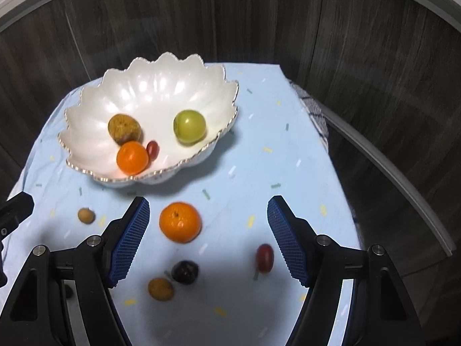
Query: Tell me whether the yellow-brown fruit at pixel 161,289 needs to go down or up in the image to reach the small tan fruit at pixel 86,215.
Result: Up
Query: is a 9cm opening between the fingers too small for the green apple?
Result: No
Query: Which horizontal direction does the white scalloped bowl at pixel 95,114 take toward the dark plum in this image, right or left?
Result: Right
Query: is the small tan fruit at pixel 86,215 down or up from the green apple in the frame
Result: Down
